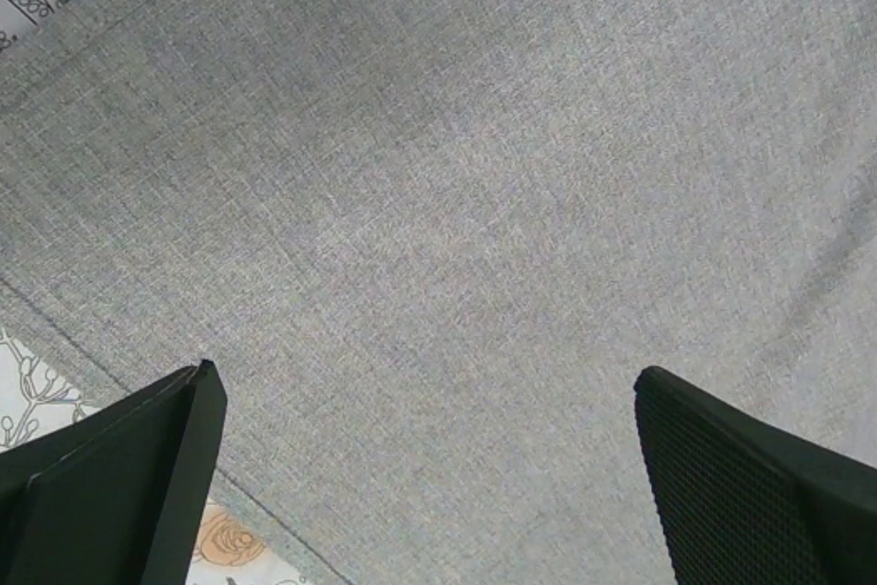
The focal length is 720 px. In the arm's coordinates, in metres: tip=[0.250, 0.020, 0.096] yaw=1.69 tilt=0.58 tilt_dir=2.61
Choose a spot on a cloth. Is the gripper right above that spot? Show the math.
Cloth: at (506, 137)
Where the gripper would land: (325, 236)
Error right in the image ≈ 0.061 m
Error up in the image ≈ 0.026 m
Image right, in the arm's axes = (cos(yaw), sin(yaw)) = (cos(1.69), sin(1.69)) = (-0.119, 0.993)
Image up, in the arm's axes = (-sin(yaw), cos(yaw)) = (-0.993, -0.119)
Move = error right × image right + error up × image up = 0.061 × (-0.119, 0.993) + 0.026 × (-0.993, -0.119) = (-0.033, 0.057) m
Target = tip + move = (0.250, 0.020) + (-0.033, 0.057) = (0.217, 0.077) m
Distance to move = √((-0.033)² + 0.057²) = 0.066 m
Lined up (within 0.02 m)? 0.066 ≥ 0.02, so no
